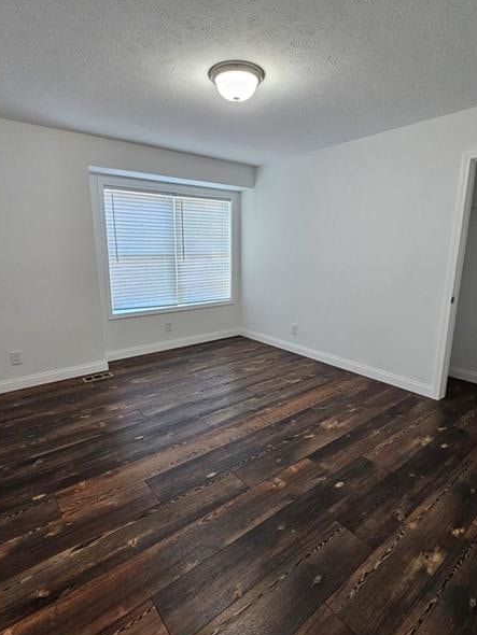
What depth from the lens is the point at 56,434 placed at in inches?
102

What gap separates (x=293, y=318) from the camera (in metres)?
4.43

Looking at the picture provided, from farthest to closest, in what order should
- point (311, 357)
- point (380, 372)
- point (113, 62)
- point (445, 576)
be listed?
point (311, 357), point (380, 372), point (113, 62), point (445, 576)

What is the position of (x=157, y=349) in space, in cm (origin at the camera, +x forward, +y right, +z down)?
(456, -111, 45)

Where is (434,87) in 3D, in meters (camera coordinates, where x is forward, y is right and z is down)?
(2.26, 1.36, -1.59)

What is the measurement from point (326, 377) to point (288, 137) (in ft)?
8.39

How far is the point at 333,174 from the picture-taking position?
3691 millimetres

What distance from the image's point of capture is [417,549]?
1550 millimetres

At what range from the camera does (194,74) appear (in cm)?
214

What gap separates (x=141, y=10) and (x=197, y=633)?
2672mm

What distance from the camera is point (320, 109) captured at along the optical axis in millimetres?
2652

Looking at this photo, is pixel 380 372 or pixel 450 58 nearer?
pixel 450 58

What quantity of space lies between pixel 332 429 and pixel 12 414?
271 cm

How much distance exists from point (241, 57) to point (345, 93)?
2.82 ft

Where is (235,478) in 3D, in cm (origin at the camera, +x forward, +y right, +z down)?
(206, -2, 102)

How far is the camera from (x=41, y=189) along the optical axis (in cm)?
327

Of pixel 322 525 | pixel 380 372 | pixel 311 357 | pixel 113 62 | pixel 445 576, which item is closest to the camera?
pixel 445 576

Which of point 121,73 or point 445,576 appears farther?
point 121,73

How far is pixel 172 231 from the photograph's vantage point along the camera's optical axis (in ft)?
14.8

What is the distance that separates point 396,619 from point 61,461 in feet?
6.91

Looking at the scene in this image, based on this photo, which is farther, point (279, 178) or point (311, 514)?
point (279, 178)

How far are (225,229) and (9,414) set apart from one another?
11.7 feet

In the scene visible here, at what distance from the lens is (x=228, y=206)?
16.4 feet
